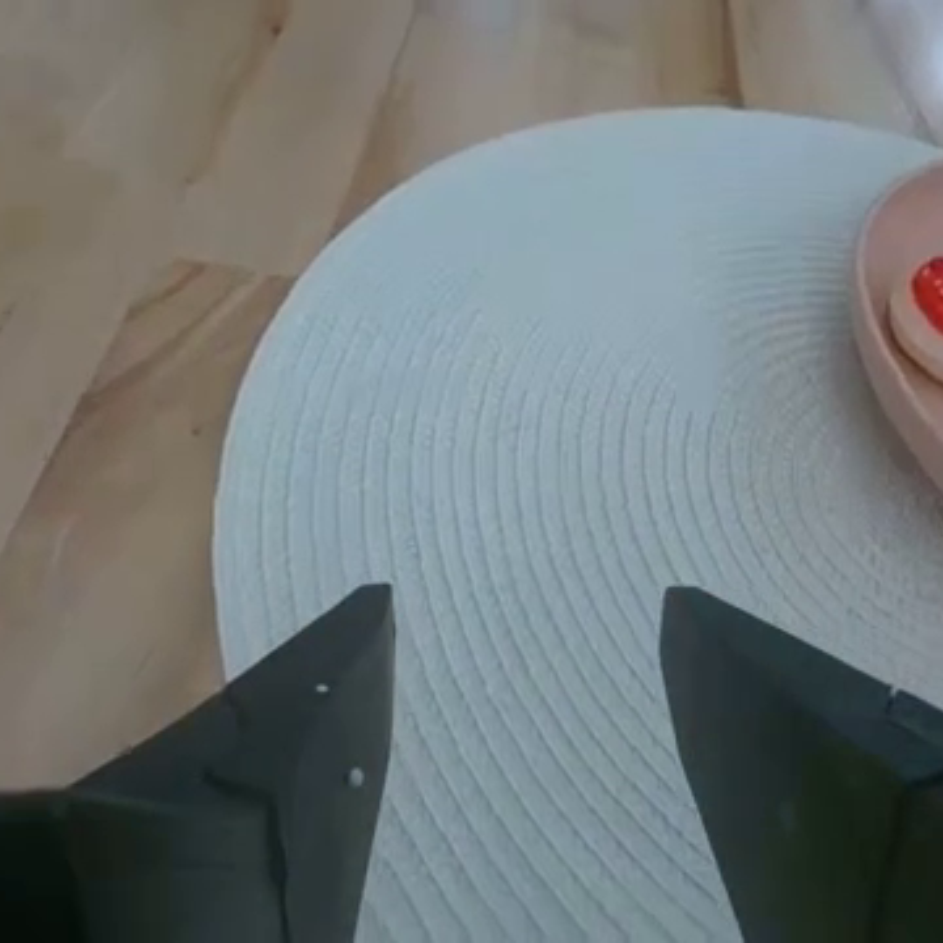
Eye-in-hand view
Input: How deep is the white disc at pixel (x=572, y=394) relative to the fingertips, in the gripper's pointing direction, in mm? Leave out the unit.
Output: 125
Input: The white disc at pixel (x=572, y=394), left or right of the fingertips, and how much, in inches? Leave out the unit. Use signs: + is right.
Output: 0.7
